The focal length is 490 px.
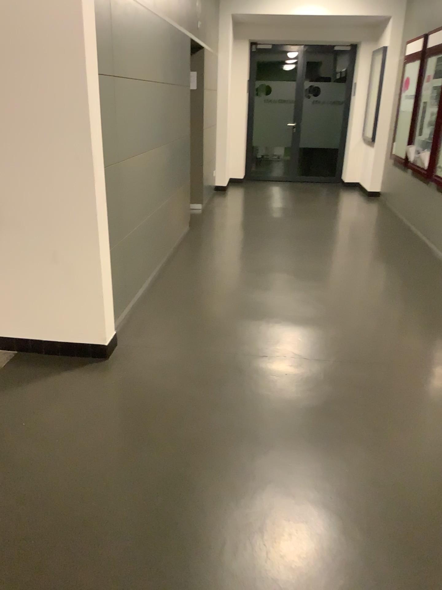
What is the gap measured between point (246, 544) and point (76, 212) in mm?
1850

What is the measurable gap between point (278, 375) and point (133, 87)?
216 cm

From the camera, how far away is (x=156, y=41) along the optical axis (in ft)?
13.2

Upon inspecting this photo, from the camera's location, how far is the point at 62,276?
112 inches

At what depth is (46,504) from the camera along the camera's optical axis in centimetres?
191

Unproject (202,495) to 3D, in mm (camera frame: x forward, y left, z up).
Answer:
(1972, 70, -832)

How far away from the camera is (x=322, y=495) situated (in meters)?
1.99

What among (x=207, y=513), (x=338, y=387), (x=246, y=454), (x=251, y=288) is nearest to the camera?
(x=207, y=513)

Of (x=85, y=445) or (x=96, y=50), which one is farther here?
(x=96, y=50)

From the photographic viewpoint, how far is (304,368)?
2924mm

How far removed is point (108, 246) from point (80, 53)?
1.10 m

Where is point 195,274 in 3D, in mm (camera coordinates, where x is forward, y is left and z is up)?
(4461, 222, 130)

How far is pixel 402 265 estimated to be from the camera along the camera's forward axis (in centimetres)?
480

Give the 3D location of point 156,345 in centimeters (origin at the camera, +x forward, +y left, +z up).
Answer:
(317, 41, -37)

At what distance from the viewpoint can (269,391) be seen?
269 cm

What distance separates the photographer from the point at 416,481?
208 centimetres

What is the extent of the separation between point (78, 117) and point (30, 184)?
464mm

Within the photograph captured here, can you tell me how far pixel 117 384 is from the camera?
272 cm

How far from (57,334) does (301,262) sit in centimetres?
262

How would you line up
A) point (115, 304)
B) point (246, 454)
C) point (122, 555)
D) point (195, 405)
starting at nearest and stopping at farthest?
point (122, 555)
point (246, 454)
point (195, 405)
point (115, 304)

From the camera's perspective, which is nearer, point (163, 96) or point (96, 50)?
point (96, 50)

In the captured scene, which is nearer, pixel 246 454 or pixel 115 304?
pixel 246 454

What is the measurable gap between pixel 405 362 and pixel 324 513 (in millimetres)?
1408
